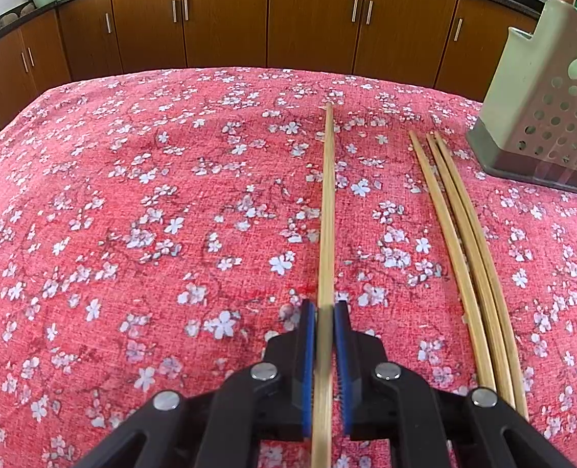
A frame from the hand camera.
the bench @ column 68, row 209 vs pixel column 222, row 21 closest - The bench @ column 68, row 209
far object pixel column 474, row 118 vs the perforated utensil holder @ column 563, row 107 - Pixel column 474, row 118
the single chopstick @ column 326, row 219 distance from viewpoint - 15.0 cm
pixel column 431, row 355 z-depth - 11.3 cm
